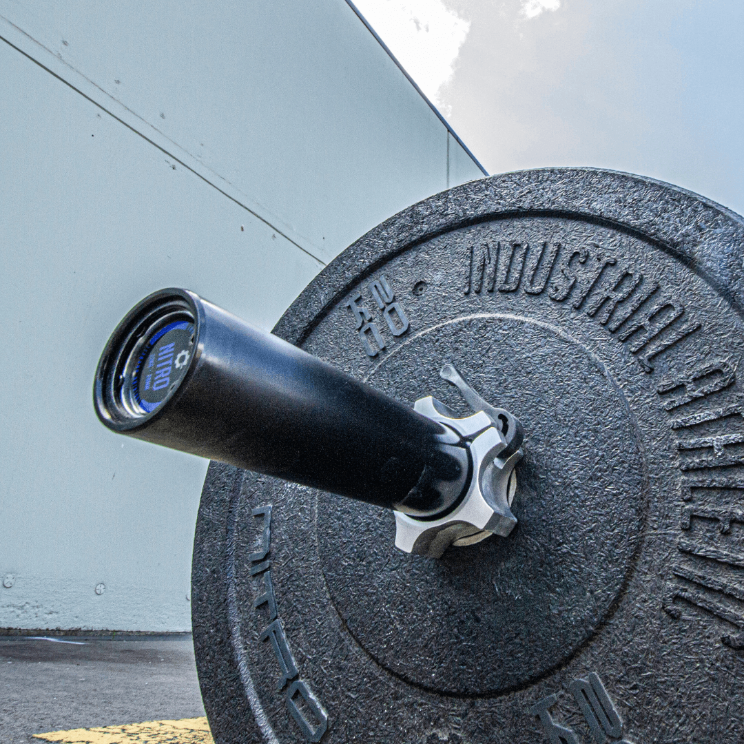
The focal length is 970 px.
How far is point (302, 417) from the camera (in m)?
0.394
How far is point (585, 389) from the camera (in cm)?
48.3
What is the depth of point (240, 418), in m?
0.376
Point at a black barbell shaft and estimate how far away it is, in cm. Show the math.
Position in the image: (263, 405)
Edges: (109, 345), (459, 482)
Size in the image = √((459 - 109)² + (482 - 345)²) = 376 px
True size ≈ 15.5 cm
Distance = focal length · true size / size in the image = 970 · 15.5 / 376 = 40.0 cm
